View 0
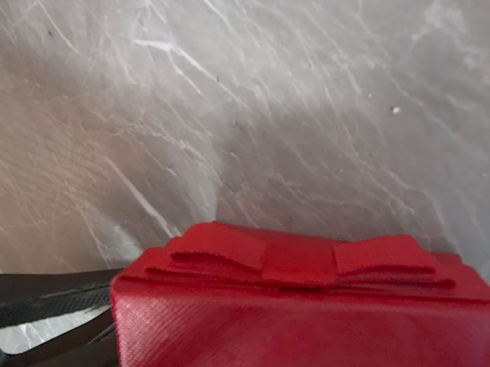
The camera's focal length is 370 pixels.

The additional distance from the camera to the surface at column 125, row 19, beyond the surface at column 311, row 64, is 2.3 cm.
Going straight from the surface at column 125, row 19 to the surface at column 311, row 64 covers 6.4 cm.
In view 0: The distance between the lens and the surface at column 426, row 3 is 9.1 cm.
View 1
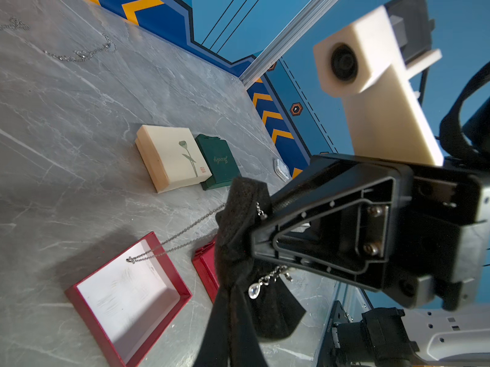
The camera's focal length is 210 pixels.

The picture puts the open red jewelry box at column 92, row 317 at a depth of 16.1 cm.
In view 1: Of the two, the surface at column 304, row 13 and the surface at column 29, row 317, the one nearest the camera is the surface at column 29, row 317.
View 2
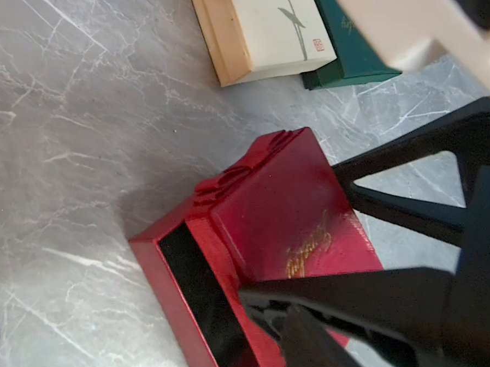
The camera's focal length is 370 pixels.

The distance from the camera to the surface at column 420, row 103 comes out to 43.6 cm.
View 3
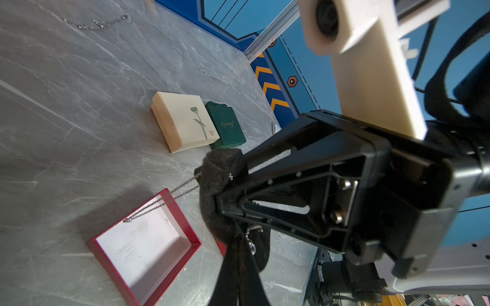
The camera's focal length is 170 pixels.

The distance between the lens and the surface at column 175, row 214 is 22.0 cm.
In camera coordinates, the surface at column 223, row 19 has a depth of 58.2 cm.
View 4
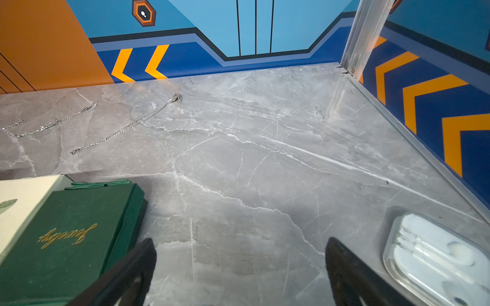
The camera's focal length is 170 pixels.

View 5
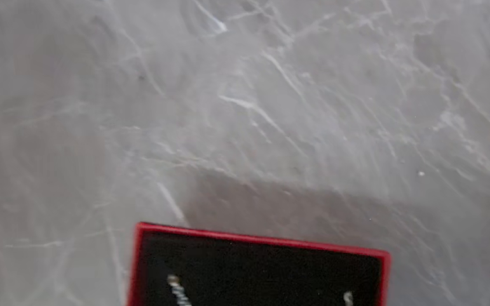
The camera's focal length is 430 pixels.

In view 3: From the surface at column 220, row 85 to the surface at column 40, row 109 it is 36.4 cm.
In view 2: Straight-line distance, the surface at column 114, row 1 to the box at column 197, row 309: 18.0 cm.
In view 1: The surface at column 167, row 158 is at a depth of 27.5 cm.
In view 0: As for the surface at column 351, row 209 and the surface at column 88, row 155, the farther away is the surface at column 88, row 155.
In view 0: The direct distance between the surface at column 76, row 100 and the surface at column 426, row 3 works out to 11.9 cm.
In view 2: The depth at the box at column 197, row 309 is 20.2 cm.
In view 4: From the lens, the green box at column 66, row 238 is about 14.1 cm away.
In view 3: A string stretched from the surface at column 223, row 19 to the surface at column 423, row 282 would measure 79.7 cm.
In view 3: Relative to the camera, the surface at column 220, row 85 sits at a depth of 47.7 cm.
